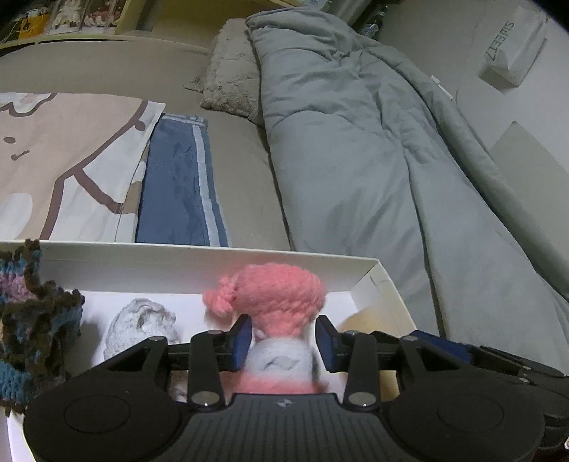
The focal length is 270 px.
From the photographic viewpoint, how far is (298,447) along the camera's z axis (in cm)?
4.5

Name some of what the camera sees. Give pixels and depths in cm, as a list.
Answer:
- crochet doll [274,302]: 13.6 cm
- white box [359,265]: 23.4 cm

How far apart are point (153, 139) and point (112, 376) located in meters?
0.306

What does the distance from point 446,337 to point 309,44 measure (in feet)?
1.846

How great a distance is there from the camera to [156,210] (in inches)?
8.56

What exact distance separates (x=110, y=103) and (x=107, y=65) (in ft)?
0.998

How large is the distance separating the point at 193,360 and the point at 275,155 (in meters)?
0.353

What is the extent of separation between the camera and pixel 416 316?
21.2 centimetres

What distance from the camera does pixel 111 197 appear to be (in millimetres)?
193

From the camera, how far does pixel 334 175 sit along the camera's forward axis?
11.59 inches

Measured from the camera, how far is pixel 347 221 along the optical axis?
27.1cm

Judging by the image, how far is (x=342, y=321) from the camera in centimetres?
23.0

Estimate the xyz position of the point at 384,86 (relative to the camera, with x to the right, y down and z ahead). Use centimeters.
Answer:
(19.8, -34.3, 41.5)

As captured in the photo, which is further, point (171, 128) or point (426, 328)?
point (171, 128)

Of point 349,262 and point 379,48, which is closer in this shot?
point 349,262

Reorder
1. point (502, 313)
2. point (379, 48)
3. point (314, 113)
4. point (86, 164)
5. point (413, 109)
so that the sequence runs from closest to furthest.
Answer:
point (502, 313) < point (86, 164) < point (314, 113) < point (413, 109) < point (379, 48)

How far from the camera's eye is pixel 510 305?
17.6cm

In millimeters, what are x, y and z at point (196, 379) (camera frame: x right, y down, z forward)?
(-26, 35, 69)
